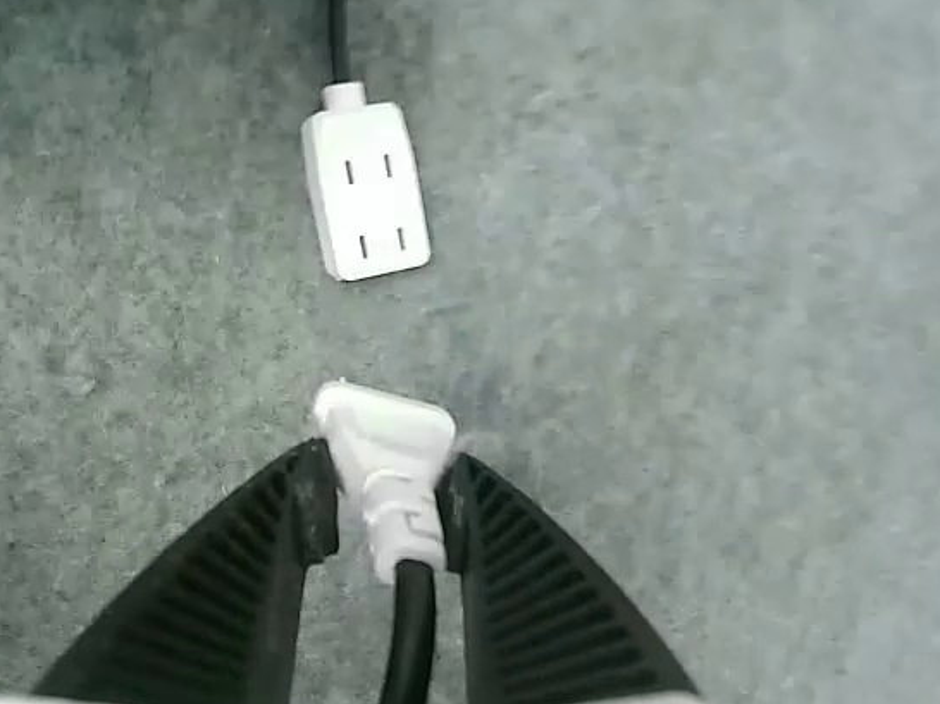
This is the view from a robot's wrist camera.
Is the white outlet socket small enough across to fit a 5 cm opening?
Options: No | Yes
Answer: Yes
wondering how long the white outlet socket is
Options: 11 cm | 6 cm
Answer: 6 cm
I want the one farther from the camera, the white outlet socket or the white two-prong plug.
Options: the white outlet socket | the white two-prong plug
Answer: the white outlet socket
